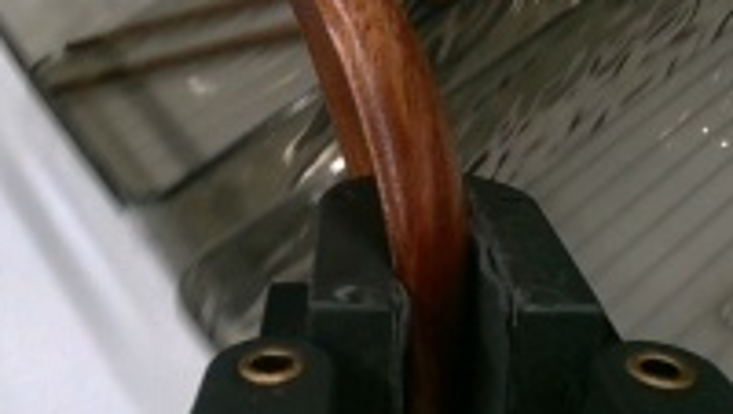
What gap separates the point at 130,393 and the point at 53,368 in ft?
0.096

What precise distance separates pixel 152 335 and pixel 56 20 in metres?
0.142

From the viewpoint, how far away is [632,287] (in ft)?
0.823

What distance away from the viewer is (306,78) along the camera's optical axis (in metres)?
0.310

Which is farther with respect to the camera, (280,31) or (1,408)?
(280,31)

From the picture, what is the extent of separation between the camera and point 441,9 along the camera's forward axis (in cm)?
22.0

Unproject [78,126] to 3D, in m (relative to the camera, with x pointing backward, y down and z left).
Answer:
(-0.309, -0.032, 0.113)

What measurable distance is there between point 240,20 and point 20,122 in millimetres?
98

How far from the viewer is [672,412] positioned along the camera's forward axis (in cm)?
6.3

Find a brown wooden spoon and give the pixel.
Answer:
(382, 100)

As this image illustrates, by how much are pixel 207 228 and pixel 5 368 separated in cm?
10.4

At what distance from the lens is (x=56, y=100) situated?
312 mm

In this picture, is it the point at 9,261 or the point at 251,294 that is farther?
the point at 9,261

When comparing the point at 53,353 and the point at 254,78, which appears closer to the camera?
the point at 53,353

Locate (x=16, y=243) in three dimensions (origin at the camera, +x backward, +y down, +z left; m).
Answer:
(-0.283, 0.013, 0.126)

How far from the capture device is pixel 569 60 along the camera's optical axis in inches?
9.34

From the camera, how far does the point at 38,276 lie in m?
0.275

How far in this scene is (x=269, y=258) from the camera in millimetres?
198
